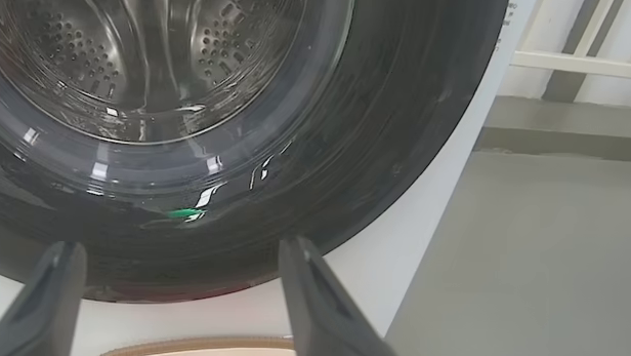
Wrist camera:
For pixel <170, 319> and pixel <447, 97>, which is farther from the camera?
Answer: pixel <170, 319>
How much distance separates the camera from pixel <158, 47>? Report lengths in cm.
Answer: 39.7
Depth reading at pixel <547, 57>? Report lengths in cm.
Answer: 164.9
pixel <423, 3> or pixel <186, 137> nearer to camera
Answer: pixel <423, 3>
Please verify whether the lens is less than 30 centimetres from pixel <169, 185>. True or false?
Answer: False
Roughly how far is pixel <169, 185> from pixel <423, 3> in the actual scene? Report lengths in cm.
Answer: 24.8
